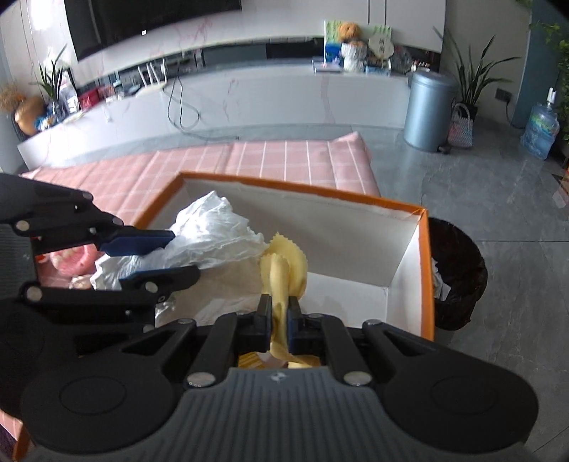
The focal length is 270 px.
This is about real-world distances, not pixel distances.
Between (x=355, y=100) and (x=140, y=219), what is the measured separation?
4.521ft

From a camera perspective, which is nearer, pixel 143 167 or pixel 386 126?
pixel 143 167

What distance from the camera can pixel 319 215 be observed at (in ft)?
0.687

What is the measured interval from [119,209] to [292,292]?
0.377 metres

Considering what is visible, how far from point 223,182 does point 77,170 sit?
0.570 meters

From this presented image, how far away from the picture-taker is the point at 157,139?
4.839 feet

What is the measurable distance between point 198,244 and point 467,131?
5.216 feet

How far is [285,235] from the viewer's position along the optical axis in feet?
0.791

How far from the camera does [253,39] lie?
4.034 ft

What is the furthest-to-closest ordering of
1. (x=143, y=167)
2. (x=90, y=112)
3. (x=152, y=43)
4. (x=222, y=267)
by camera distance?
(x=90, y=112), (x=152, y=43), (x=143, y=167), (x=222, y=267)

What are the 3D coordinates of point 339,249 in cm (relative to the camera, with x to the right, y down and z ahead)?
(5.2, 0.9, 23.2)

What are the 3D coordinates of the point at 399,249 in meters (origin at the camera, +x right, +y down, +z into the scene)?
(0.099, 0.009, 0.208)

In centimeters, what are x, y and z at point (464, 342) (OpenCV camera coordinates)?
(52.1, 29.4, 58.1)

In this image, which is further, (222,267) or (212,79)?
(212,79)

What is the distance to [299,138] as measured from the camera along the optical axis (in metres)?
1.317

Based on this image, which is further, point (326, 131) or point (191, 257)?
point (326, 131)

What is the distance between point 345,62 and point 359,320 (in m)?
1.451

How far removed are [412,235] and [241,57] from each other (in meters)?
1.608

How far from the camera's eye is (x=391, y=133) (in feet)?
4.337

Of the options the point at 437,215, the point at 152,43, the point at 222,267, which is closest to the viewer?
the point at 222,267

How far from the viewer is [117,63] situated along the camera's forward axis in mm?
1281

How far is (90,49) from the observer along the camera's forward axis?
1.081m

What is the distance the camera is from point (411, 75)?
40.92 inches
